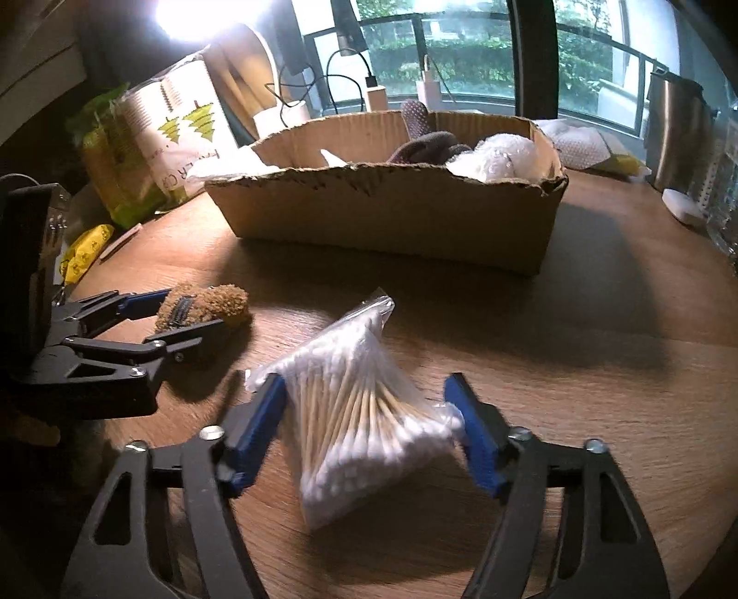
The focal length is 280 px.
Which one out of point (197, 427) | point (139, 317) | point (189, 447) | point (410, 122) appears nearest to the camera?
point (189, 447)

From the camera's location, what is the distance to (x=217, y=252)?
0.242 m

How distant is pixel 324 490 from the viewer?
83 mm

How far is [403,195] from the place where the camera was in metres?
0.140

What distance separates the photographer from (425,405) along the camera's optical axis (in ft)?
0.318

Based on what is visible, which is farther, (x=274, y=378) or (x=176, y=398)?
(x=176, y=398)

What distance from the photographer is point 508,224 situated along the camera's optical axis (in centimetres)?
12.9

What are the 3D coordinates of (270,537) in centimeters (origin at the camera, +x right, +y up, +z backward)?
(-4.2, -10.7, -9.0)

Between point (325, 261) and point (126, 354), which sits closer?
point (126, 354)

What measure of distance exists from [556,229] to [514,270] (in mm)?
70

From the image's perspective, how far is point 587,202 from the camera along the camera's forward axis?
192 mm

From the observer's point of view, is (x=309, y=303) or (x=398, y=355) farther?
(x=309, y=303)

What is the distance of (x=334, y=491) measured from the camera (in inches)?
3.28

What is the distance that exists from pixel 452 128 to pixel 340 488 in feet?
0.849

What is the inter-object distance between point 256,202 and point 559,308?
0.695ft

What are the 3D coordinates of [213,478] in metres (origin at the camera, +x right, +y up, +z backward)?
(-0.037, -0.043, -0.052)

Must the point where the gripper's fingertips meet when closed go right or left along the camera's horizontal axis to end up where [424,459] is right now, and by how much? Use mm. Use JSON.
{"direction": "right", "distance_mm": 20}

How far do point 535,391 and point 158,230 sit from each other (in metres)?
0.455

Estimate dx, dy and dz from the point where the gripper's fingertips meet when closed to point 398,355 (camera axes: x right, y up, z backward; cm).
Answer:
(1.6, 0.9, -1.2)

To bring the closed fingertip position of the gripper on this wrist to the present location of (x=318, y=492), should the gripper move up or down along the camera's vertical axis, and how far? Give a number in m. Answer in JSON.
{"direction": "down", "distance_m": 0.031}

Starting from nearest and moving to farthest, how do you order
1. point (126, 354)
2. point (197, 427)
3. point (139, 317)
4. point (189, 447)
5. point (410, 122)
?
point (189, 447), point (126, 354), point (197, 427), point (139, 317), point (410, 122)

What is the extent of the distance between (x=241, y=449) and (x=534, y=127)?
0.866 ft

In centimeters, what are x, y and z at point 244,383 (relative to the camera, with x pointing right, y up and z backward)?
(-6.8, -4.7, -14.7)

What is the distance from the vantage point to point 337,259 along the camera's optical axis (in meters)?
0.198

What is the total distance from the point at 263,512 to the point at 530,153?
0.230 meters

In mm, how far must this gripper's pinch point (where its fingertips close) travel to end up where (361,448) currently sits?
45

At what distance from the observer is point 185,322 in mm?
149
